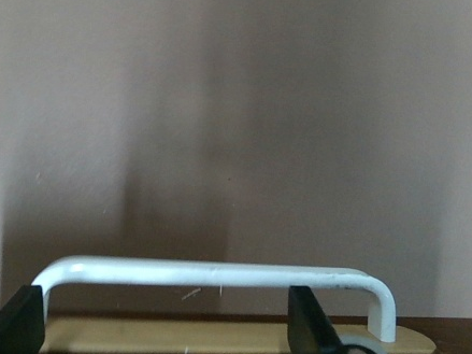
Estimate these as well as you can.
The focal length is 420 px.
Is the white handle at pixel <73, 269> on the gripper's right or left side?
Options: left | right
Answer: left
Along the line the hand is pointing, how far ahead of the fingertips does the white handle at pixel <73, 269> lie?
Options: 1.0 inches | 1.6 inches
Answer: 1.0 inches
